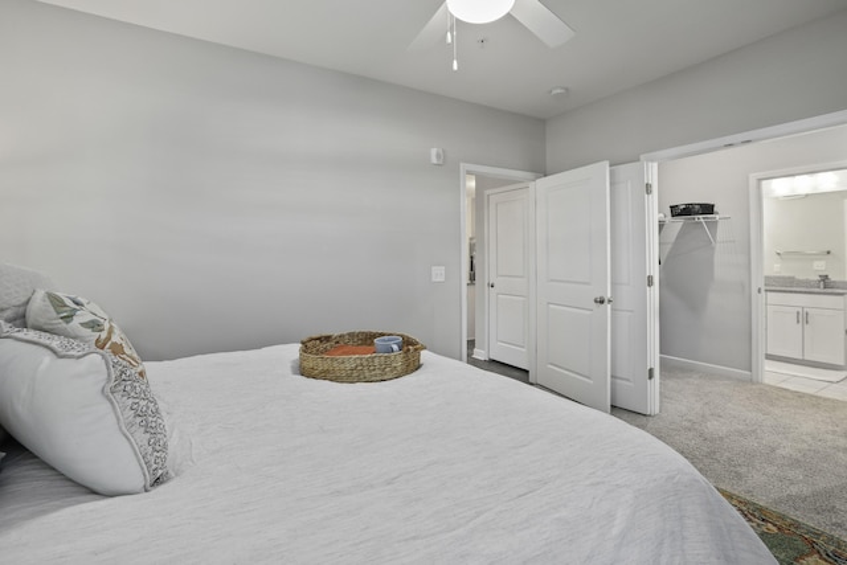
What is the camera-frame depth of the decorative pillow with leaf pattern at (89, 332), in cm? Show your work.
Edge pixels: (24, 312), (143, 365)
Physical size parallel to the image plane ≈ 37.9 cm
Size in pixels = √((143 − 24)² + (365 − 312)²) = 130 px
Focal length ≈ 420 px
Distance from the camera = focal length × physical size / size in pixels = 420 × 37.9 / 130 = 122.4 cm
